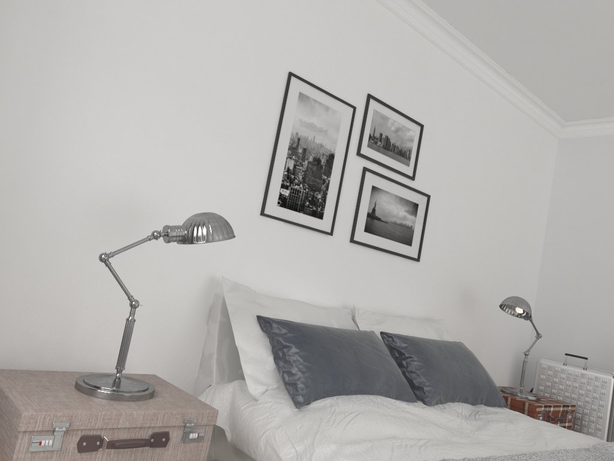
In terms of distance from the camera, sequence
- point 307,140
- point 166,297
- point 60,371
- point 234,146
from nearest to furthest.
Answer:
point 60,371, point 166,297, point 234,146, point 307,140

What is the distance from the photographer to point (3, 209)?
2045 mm

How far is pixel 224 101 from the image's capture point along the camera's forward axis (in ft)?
8.76

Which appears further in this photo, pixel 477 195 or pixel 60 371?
pixel 477 195

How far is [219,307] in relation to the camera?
261 cm

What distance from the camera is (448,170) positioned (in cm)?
398

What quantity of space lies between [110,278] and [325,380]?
1.04 metres

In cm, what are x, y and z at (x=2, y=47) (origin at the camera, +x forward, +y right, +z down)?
(202, -115, -69)

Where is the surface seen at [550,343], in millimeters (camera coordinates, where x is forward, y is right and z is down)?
(4816, 2208, 1018)

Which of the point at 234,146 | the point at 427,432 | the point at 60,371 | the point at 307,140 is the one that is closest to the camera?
the point at 60,371

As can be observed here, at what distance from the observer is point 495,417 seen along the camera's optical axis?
109 inches

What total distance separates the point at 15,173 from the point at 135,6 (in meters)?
0.90

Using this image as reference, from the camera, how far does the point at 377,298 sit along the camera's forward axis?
3.51 m

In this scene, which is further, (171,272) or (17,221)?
(171,272)

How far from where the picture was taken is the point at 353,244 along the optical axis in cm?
334

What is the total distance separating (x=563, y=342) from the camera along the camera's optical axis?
4735 mm

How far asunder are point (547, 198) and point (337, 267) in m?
2.82

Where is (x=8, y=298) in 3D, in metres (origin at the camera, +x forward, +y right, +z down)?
(2.07, -1.16, 0.27)

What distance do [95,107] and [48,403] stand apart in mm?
1234

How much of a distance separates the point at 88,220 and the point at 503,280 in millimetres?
3550

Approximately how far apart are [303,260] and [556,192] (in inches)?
125

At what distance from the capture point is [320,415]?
2.12 m

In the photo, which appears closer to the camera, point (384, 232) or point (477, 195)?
point (384, 232)
